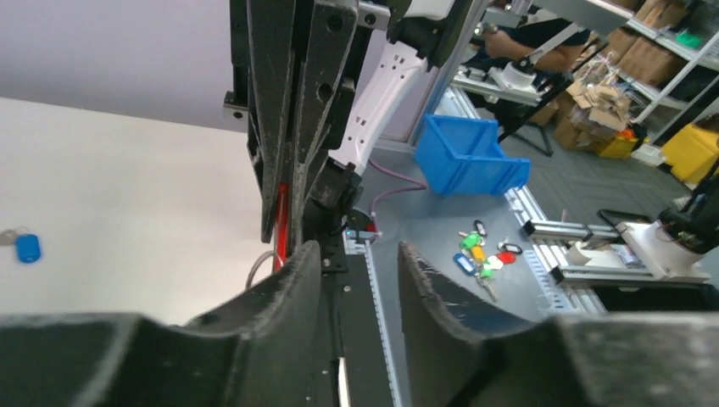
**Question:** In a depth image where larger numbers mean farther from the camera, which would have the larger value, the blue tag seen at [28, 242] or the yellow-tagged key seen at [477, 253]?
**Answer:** The yellow-tagged key

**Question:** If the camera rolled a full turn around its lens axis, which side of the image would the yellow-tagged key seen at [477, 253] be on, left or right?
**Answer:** Right

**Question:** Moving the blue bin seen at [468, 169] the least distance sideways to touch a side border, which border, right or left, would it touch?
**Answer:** Right

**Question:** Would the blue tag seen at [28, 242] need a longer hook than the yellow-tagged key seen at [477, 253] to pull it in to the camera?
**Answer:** No

